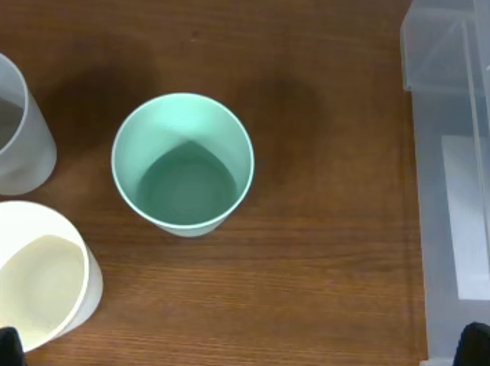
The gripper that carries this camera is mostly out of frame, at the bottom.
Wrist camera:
* **jaw tips to the mint cup seen at 182,147 forward along the approach axis:** 22.0 cm
* **the mint cup seen at 182,147 left-right relation to gripper:** Left
